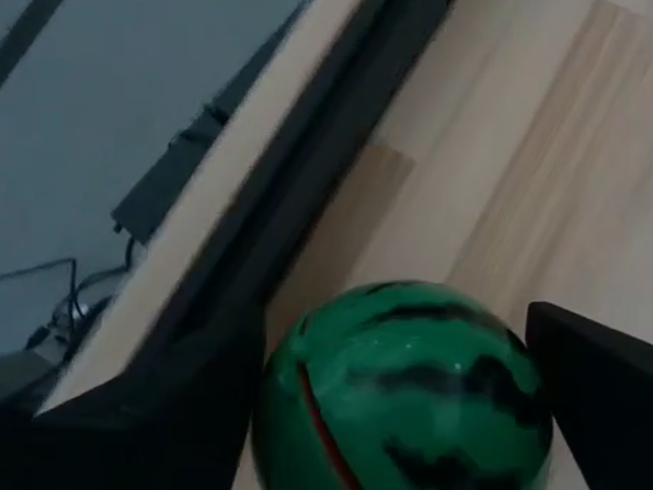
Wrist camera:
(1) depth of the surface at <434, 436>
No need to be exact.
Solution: The z-distance from the camera to the surface at <434, 436> is 3 inches.
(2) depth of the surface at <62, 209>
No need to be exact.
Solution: The z-distance from the camera to the surface at <62, 209> is 42 inches.
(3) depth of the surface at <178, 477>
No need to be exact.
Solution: The z-distance from the camera to the surface at <178, 477> is 3 inches.
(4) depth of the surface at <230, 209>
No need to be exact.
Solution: The z-distance from the camera to the surface at <230, 209> is 5 inches.
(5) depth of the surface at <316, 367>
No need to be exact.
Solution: The z-distance from the camera to the surface at <316, 367> is 3 inches.
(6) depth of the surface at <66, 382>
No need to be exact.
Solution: The z-distance from the camera to the surface at <66, 382> is 5 inches.
